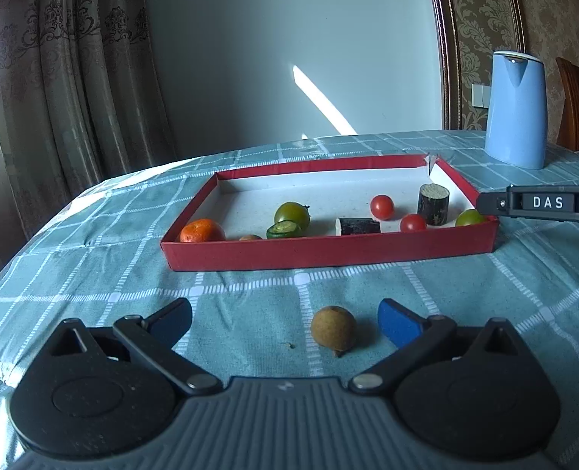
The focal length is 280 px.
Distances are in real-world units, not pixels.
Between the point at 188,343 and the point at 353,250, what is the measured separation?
0.145m

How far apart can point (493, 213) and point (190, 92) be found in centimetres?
126.4

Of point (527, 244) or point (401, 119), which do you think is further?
point (401, 119)

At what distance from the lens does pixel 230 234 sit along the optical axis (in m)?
0.302

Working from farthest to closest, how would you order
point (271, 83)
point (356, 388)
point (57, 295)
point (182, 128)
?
point (182, 128), point (271, 83), point (57, 295), point (356, 388)

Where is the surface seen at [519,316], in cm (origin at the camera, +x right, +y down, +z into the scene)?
(16.9, 6.0, 15.0)

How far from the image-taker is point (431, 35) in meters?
0.776

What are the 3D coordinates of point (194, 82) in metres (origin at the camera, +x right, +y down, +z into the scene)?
(-0.419, -0.677, 1.072)

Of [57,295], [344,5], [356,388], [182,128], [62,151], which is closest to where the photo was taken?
[356,388]

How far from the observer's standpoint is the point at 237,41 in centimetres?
95.5

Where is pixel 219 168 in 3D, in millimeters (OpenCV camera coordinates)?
(-128, -122, 497)

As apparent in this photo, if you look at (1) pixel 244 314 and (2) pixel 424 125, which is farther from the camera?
(2) pixel 424 125

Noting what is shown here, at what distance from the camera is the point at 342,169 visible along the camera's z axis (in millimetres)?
377

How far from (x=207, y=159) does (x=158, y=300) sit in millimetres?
458

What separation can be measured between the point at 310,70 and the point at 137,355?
45.15 inches

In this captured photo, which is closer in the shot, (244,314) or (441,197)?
(244,314)

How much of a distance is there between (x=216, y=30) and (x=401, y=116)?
84.8 centimetres

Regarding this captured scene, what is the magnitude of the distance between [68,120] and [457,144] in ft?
3.528

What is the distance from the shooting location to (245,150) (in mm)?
618

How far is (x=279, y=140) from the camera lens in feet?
3.830

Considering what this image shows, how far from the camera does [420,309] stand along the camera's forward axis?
180 mm

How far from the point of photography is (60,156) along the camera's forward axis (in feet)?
2.134

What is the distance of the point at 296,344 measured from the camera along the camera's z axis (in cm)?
17.5
